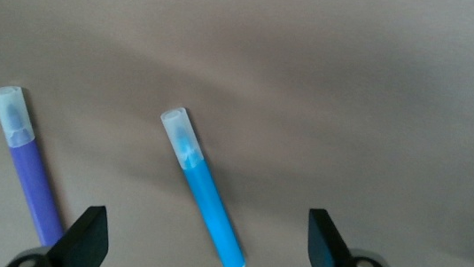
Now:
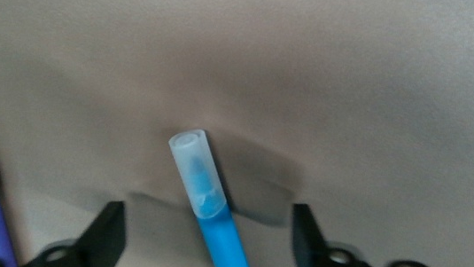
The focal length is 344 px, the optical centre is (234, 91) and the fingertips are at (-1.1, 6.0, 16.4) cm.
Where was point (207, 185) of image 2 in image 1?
[189, 146]
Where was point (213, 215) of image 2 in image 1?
[193, 167]
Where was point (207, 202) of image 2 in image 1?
[189, 158]
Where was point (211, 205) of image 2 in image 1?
[192, 160]
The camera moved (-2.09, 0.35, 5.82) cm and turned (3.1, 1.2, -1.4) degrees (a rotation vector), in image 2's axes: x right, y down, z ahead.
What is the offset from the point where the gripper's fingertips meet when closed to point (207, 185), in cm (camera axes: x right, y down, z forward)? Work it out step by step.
Same point in image 1: (189, 146)
Lens distortion: small
Corrected for the turn = (189, 146) rotated by (-3.1, -1.2, 1.4) degrees = (180, 164)
Disparity in x = 180 − 207 = -27 px
Pixels from centre = 180 − 234 = -54 px
Depth = (focal length × move right − pixels from centre × move ahead) ÷ disparity = (344 × (-2.09) − (-54) × 5.82) ÷ (-27) = (-718.96 − (-314.28)) ÷ (-27) = -404.68 ÷ (-27) = 15.0 cm
Right of the camera = (x − centre x) × depth ÷ focal length = (207 − 234) × 15.0 ÷ 344 = -1.2 cm
Down from the camera = (y − centre y) × depth ÷ focal length = (185 − 91) × 15.0 ÷ 344 = 4.1 cm
Offset = (right, down, depth) − fingertips = (-1.2, 4.1, 15.0) − (-1.1, 6.0, 16.4) = (-0.1, -1.9, -1.4) cm
Is that point where the fingertips would close? no
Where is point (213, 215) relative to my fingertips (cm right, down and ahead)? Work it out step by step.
Same point in image 1: (193, 167)
Lens distortion: small
Corrected for the turn = (193, 167) rotated by (-3.1, -1.2, 1.4) degrees = (183, 186)
Disparity in x = 183 − 213 = -30 px
Pixels from centre = 183 − 234 = -51 px
Depth = (focal length × move right − pixels from centre × move ahead) ÷ disparity = (344 × (-2.09) − (-51) × 5.82) ÷ (-30) = (-718.96 − (-296.82)) ÷ (-30) = -422.14 ÷ (-30) = 14.1 cm
Right of the camera = (x − centre x) × depth ÷ focal length = (213 − 234) × 14.1 ÷ 344 = -0.9 cm
Down from the camera = (y − centre y) × depth ÷ focal length = (215 − 91) × 14.1 ÷ 344 = 5.1 cm
Offset = (right, down, depth) − fingertips = (-0.9, 5.1, 14.1) − (-1.1, 6.0, 16.4) = (0.2, -0.9, -2.3) cm
Is that point where the fingertips would close? maybe
